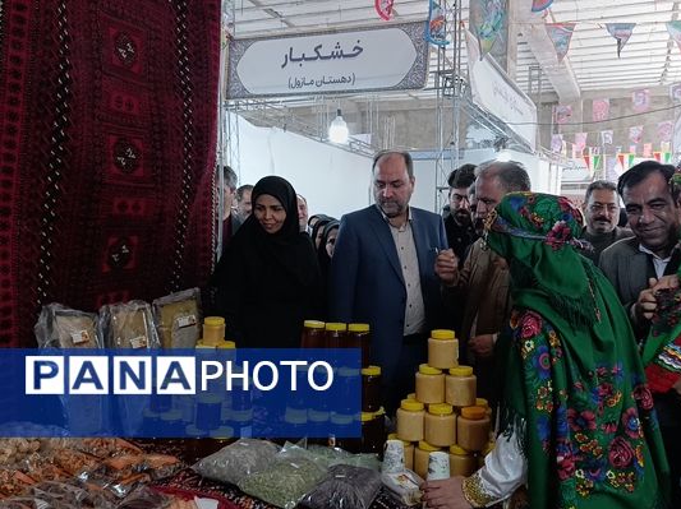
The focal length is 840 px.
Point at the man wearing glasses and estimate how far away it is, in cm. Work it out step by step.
Pixel: (602, 218)
Edge pixels: (596, 263), (602, 181)
Span in the image = sqrt((602 - 596)^2 + (263 - 181)^2) = 82 px
True span: about 41.9 cm
Distance from the camera = focal length * true span / span in the image = 840 * 41.9 / 82 = 429.2 cm
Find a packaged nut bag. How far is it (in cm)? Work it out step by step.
Pixel: (67, 328)
Edge pixels: (37, 323), (100, 334)
Span in the image = sqrt((100 - 37)^2 + (334 - 323)^2) = 64 px
True span: about 21.9 cm
Distance from the camera = focal length * true span / span in the image = 840 * 21.9 / 64 = 287.4 cm
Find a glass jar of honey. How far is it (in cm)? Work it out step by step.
Pixel: (371, 388)
Edge pixels: (371, 411), (372, 365)
Span in the image = sqrt((372 - 371)^2 + (411 - 365)^2) = 46 px
True span: about 15.3 cm
Distance from the camera = focal length * true span / span in the image = 840 * 15.3 / 46 = 279.4 cm
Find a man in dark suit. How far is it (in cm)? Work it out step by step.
Pixel: (389, 273)
Edge pixels: (389, 151), (391, 411)
Span in the image = sqrt((391 - 389)^2 + (411 - 151)^2) = 260 px
True span: about 107.2 cm
Distance from the camera = focal length * true span / span in the image = 840 * 107.2 / 260 = 346.3 cm
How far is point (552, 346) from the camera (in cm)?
242.2
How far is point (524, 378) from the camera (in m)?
2.425
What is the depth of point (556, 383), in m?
2.410
